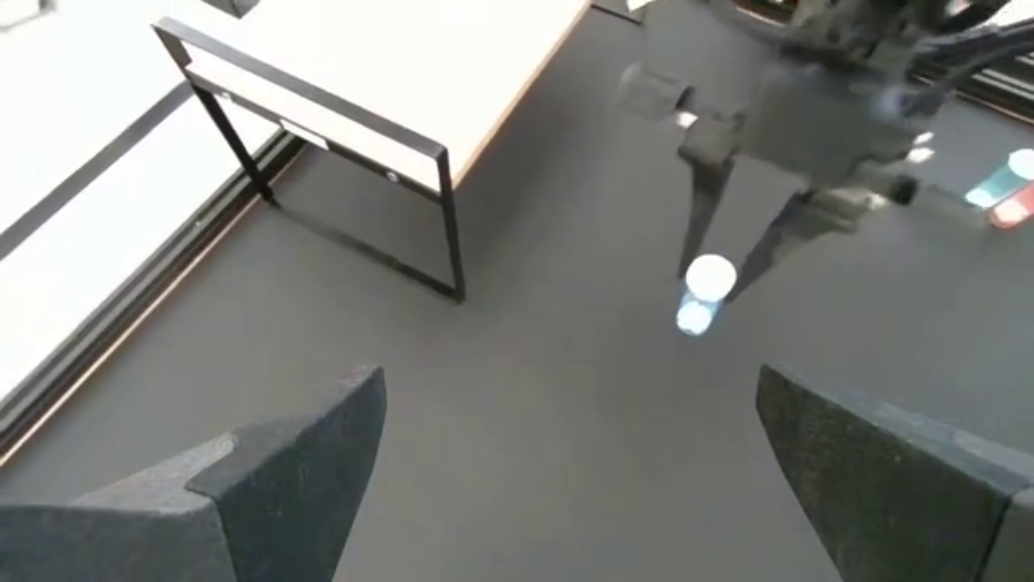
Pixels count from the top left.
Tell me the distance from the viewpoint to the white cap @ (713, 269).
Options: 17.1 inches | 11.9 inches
11.9 inches
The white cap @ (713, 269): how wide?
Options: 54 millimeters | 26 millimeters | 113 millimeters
26 millimeters
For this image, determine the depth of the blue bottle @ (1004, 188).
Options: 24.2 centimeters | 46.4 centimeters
46.4 centimeters
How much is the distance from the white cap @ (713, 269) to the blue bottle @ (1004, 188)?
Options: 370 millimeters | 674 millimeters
370 millimeters
